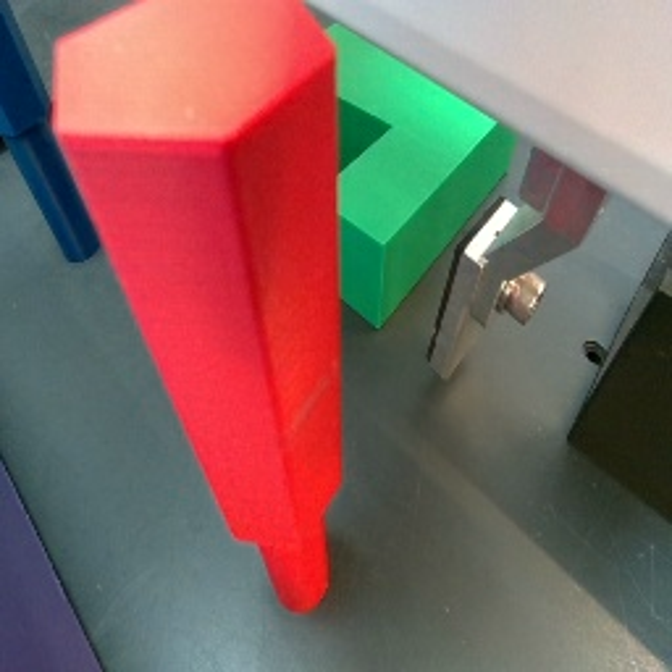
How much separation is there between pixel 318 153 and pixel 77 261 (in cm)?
17.4

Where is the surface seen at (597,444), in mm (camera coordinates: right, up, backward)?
(77, -23, -117)

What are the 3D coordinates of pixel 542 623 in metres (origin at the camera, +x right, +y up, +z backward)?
(0.053, -0.053, -0.100)

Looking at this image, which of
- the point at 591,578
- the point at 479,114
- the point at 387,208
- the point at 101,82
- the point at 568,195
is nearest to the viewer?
the point at 101,82

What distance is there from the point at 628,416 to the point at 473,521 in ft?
0.147

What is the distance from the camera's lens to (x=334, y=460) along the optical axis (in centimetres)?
6.5

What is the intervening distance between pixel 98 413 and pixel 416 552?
105 mm

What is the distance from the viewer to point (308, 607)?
102 mm

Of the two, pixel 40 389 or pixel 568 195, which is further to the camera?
pixel 40 389

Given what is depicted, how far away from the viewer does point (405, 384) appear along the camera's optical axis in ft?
0.447

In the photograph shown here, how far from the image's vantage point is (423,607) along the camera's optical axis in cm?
10.3

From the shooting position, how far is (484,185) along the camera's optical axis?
0.175m

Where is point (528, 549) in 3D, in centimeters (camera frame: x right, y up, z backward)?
(5.4, -4.2, -10.9)

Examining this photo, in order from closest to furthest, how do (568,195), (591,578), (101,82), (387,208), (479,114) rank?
(101,82) < (568,195) < (591,578) < (387,208) < (479,114)

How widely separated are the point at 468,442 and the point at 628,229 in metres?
0.111

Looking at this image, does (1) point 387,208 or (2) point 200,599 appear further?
(1) point 387,208

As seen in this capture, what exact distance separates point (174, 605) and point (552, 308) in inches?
5.65

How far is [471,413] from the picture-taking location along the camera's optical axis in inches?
5.12

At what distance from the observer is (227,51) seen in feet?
0.105

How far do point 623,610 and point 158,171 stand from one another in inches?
4.99

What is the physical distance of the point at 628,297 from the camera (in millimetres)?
152

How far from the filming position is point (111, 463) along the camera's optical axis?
0.125 m

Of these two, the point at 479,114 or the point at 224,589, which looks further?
the point at 479,114
